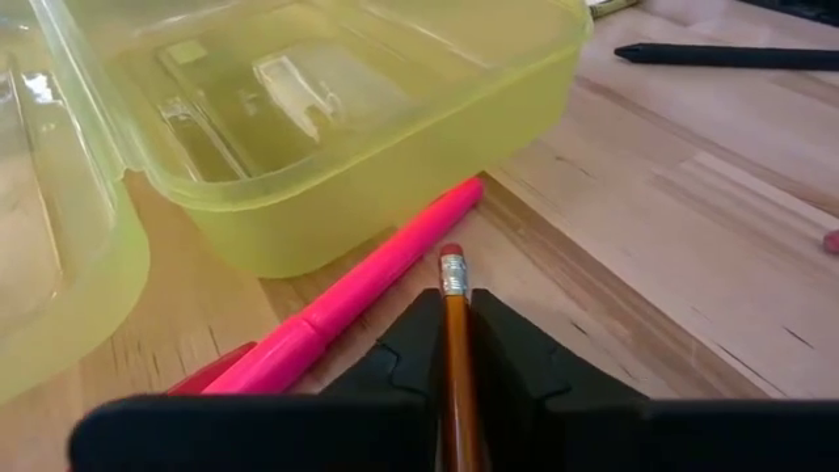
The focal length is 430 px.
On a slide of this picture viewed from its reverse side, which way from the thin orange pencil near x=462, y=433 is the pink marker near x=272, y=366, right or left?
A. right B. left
A
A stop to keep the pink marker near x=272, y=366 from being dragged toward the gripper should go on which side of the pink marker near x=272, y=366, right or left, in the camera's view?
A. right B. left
A
